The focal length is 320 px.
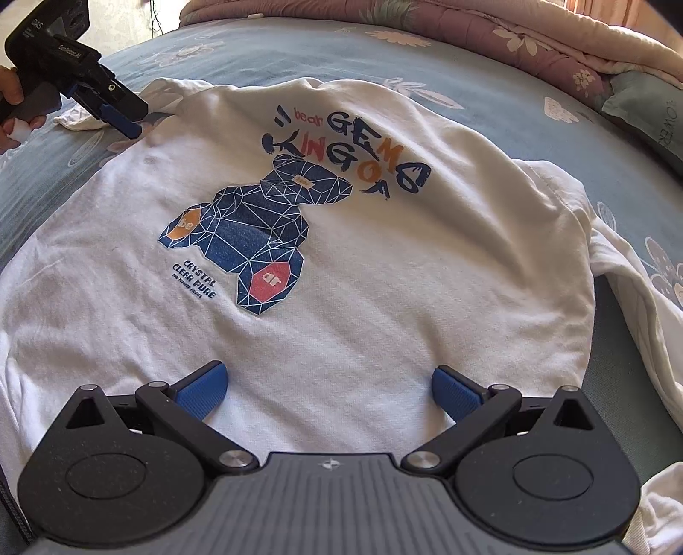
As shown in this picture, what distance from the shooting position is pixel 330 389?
138 mm

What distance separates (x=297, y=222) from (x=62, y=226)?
21.6 centimetres

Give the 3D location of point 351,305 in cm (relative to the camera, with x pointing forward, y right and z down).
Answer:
(16.0, 0.9, 0.6)

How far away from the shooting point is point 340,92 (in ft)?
0.67

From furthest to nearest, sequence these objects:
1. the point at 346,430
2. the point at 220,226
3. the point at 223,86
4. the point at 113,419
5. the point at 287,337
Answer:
the point at 223,86, the point at 220,226, the point at 287,337, the point at 346,430, the point at 113,419

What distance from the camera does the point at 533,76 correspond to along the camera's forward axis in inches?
19.07

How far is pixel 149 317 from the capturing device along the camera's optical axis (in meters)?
0.15

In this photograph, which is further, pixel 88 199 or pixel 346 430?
pixel 88 199

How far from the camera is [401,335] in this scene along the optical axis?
5.96 inches

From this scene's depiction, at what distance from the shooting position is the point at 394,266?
0.565 feet

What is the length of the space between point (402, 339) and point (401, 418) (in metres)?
0.04

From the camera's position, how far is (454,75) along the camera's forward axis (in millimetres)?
387

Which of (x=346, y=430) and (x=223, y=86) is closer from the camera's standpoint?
(x=346, y=430)

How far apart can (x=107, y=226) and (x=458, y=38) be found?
32.43 inches

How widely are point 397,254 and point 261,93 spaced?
0.624 feet

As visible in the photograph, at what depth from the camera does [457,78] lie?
380mm

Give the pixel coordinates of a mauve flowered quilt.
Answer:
[490, 39]

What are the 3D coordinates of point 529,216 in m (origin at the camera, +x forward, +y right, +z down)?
(0.174, 0.127, -0.050)
